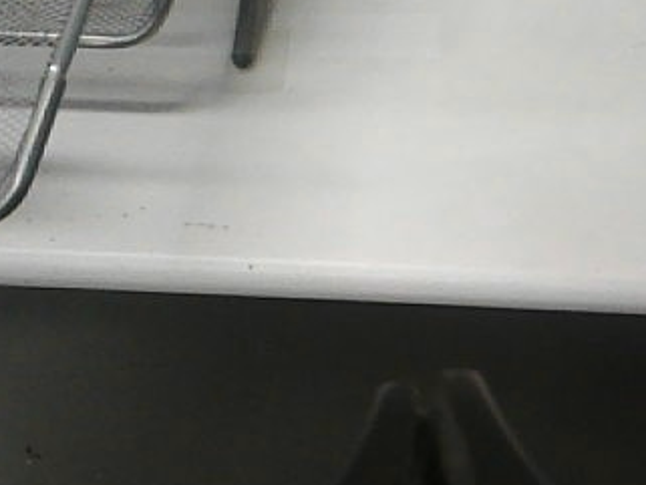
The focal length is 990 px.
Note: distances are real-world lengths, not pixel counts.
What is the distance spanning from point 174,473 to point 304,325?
9.21 inches

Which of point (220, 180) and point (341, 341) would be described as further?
point (341, 341)

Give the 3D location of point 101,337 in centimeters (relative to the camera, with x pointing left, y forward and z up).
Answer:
(26.5, 124.1, -11.3)

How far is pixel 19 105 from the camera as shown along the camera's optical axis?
1.612 feet

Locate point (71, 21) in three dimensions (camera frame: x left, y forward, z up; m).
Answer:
(0.088, 0.356, 0.078)

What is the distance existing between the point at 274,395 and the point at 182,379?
0.379ft

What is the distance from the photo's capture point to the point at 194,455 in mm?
1183

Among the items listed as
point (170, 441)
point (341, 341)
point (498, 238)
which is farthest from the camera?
point (170, 441)

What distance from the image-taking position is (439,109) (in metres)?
0.46

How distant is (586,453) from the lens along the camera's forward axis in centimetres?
108.4

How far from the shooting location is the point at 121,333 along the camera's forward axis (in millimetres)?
1238

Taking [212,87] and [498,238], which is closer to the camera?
[498,238]

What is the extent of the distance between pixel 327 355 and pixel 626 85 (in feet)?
2.37

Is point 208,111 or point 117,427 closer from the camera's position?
point 208,111

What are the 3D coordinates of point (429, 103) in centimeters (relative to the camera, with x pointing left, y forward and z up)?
(-5.0, 46.1, 6.5)

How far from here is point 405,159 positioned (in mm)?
447

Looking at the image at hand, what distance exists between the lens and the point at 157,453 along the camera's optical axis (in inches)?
46.94

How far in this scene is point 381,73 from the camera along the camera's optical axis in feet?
1.56

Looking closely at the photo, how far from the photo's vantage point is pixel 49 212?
1.498 ft

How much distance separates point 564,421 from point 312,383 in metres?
0.30

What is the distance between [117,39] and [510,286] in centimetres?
20.4

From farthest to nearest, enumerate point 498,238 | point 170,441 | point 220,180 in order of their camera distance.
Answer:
point 170,441
point 220,180
point 498,238

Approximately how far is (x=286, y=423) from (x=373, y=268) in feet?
2.58
